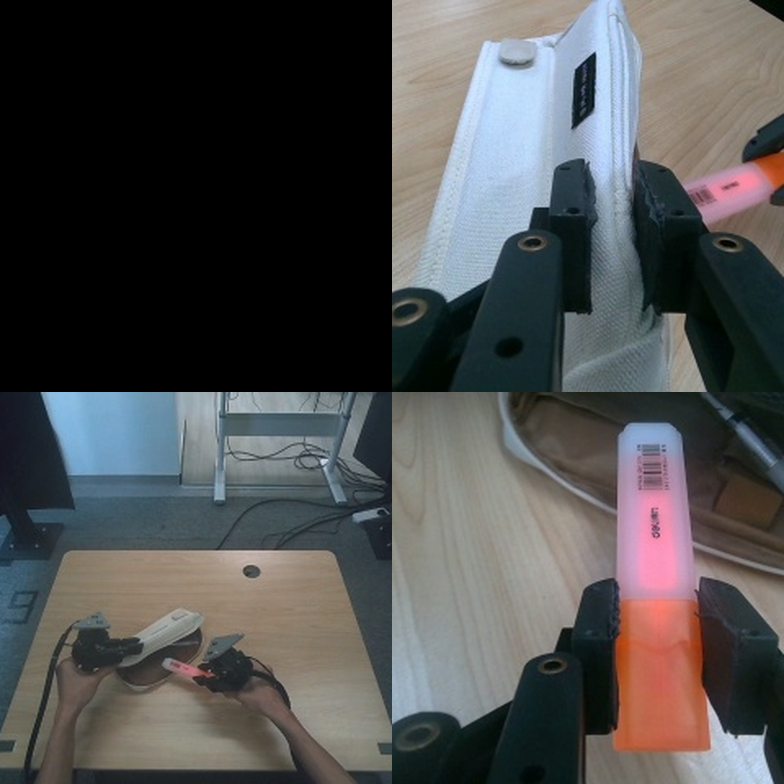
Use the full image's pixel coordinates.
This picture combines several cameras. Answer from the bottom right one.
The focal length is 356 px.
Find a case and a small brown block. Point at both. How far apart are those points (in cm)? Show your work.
Case: pixel (567, 441), depth: about 19.6 cm
Small brown block: pixel (745, 498), depth: about 16.8 cm
Difference in the image plane: about 9.7 cm
Depth difference = 19.6 - 16.8 = 2.8 cm
Total distance = sqrt(difference in the image plane^2 + depth difference^2) = sqrt(9.7^2 + 2.8^2) = 10.1 cm
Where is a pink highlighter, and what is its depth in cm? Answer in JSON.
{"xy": [652, 515], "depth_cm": 10.5}
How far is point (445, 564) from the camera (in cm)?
16.8
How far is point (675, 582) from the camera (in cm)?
9.2
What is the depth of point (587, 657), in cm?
7.0
